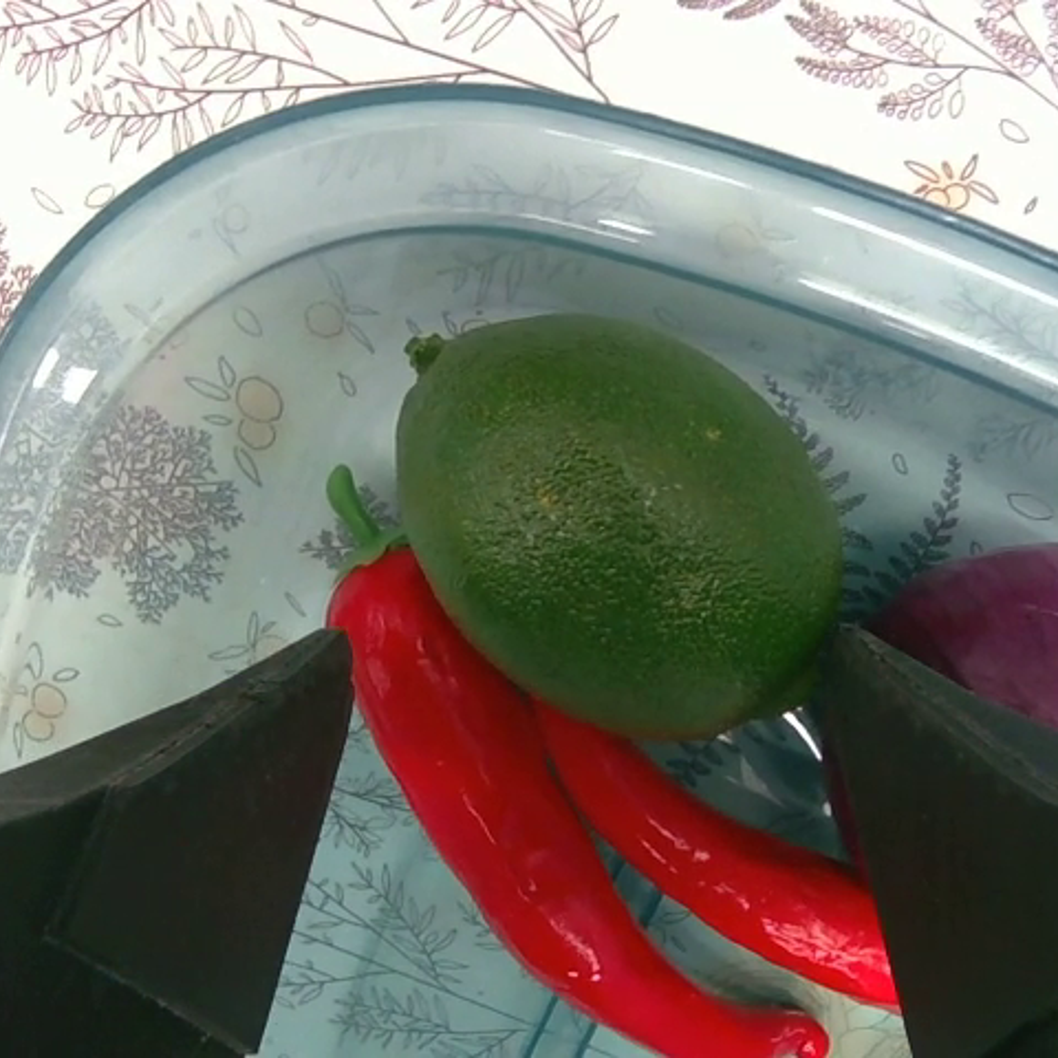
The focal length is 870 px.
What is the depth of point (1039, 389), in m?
0.177
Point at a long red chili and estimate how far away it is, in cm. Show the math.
Pixel: (768, 893)
Edges: (688, 906), (738, 820)
Size in the image = √((738 - 688)² + (906 - 820)²) = 99 px
Real size ≈ 2.0 cm
Distance = focal length · real size / size in the image = 870 · 2.0 / 99 = 17.6 cm
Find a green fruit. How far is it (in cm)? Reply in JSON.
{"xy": [622, 527], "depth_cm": 12.6}
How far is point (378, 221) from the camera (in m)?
0.179
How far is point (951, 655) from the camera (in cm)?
14.5
